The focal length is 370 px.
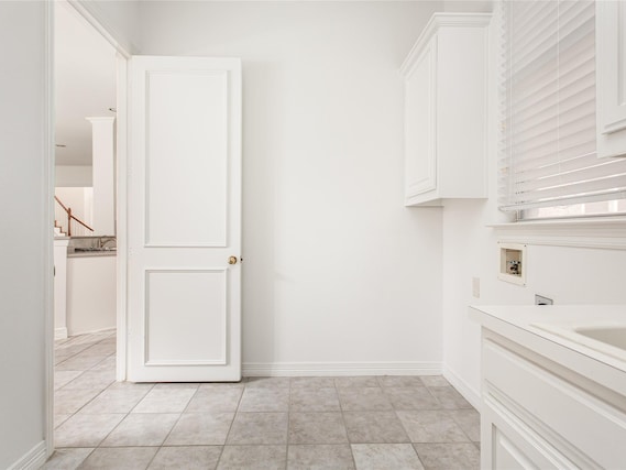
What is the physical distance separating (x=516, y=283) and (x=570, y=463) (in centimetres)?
125

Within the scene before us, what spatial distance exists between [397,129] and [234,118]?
1.19 metres

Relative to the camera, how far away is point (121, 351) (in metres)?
2.55

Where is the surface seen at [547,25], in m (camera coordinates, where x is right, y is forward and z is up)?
(1.02, 1.60, 0.91)

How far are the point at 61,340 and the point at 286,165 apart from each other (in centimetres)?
304

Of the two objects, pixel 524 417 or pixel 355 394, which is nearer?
pixel 524 417

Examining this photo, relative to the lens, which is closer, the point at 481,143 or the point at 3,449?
the point at 3,449

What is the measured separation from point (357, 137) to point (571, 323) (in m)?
2.11

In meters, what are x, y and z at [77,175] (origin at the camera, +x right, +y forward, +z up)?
(-5.03, 7.82, 1.27)

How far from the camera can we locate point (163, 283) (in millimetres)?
2541

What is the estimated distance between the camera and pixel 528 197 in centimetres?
173

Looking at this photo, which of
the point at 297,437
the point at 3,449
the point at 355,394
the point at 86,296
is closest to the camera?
the point at 3,449

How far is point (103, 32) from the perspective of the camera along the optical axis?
2.21 meters

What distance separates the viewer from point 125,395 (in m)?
2.36

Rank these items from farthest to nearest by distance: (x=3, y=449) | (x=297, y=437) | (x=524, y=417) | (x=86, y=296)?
1. (x=86, y=296)
2. (x=297, y=437)
3. (x=3, y=449)
4. (x=524, y=417)

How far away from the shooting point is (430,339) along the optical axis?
276 centimetres

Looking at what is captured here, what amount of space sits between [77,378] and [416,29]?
3.60 m

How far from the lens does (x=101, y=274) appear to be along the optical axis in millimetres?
4153

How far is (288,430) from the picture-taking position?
1956mm

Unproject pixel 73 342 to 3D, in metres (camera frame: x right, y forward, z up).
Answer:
(-2.39, 3.65, -1.07)

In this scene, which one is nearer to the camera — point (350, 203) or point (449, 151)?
point (449, 151)

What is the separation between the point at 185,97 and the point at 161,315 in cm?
151

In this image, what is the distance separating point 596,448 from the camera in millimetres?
626
